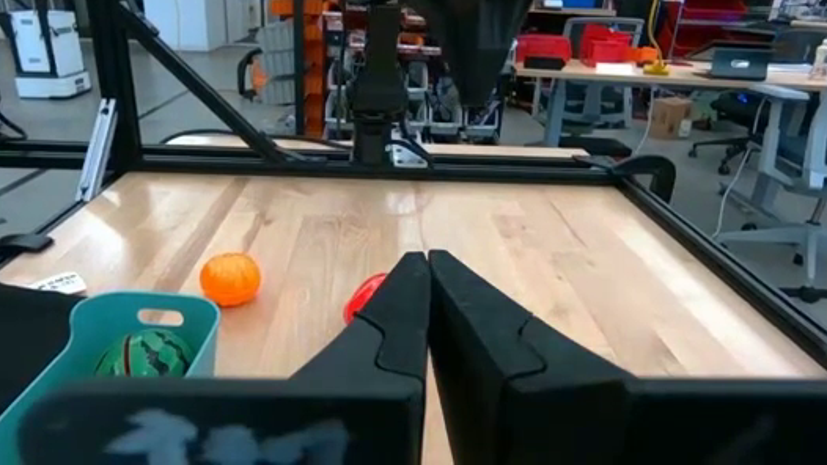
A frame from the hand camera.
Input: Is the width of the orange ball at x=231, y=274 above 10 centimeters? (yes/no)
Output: no
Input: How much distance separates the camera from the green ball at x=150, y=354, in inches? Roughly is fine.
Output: roughly 12 inches
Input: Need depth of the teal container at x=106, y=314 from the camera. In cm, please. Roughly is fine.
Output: roughly 36 centimeters
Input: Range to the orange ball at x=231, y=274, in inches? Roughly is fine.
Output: roughly 17 inches
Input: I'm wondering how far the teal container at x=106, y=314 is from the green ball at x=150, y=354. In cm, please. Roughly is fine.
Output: roughly 8 centimeters
